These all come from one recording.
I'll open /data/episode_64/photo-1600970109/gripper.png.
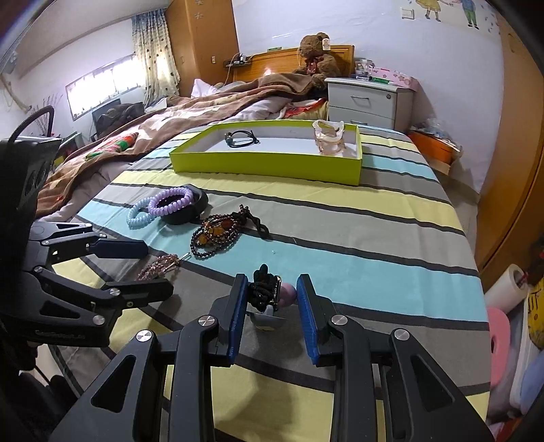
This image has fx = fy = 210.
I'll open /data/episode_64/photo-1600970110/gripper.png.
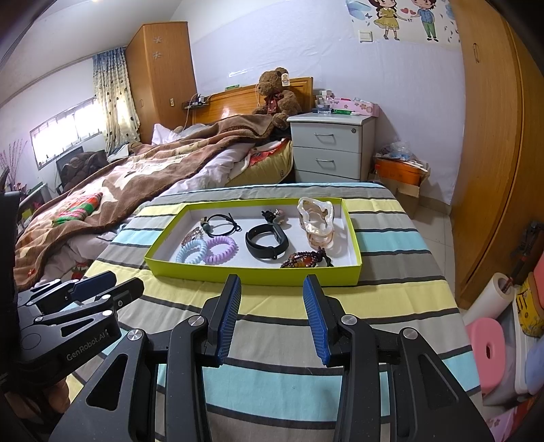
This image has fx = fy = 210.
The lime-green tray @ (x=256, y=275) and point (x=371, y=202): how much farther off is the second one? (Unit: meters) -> Depth difference is 0.134 m.
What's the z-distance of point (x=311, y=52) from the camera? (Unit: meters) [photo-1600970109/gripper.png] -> Point (x=311, y=52) sits about 0.936 m away.
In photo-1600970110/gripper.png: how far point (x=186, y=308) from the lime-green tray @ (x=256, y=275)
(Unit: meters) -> It comes to 0.093 m.
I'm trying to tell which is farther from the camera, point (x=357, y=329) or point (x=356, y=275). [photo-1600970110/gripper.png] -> Point (x=356, y=275) is farther.
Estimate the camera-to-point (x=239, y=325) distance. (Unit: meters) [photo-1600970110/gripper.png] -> The camera is 0.197 m from point (x=239, y=325).
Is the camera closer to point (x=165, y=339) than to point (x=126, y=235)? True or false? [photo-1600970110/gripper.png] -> True
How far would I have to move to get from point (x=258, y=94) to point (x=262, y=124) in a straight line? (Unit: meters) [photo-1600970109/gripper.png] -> They're about 0.709 m apart.
